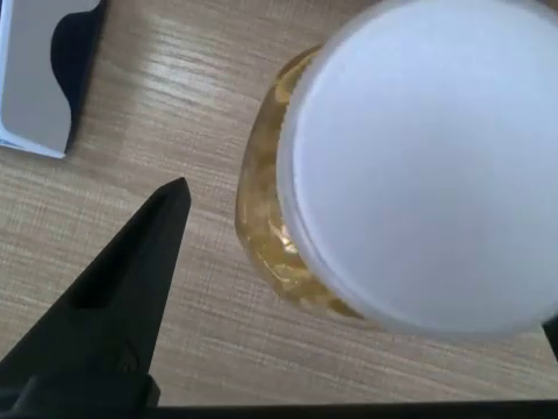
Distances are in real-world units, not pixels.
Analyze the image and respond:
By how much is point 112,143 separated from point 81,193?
32 millimetres

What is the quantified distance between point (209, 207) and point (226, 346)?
0.078m

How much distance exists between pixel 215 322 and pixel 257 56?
0.152 m

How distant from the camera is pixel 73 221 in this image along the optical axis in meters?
0.218

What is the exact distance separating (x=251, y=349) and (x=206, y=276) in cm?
4.8

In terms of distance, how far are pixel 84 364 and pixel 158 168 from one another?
0.529 feet

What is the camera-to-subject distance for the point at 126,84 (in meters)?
0.219

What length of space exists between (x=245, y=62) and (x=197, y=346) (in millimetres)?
161

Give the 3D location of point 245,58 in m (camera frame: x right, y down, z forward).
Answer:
(-0.018, -0.086, 0.217)

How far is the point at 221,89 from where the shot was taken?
21.7cm

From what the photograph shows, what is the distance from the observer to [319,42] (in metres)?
0.216

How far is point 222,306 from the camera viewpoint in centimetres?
21.4

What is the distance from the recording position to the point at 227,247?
0.215 meters

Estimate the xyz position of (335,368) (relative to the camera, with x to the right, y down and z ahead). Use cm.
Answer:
(3.2, 8.9, 21.3)

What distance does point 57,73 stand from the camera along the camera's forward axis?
0.200m

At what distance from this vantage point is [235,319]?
0.703 ft

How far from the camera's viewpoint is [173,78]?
0.218 m

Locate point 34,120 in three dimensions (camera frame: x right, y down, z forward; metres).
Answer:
(-0.118, -0.043, 0.192)
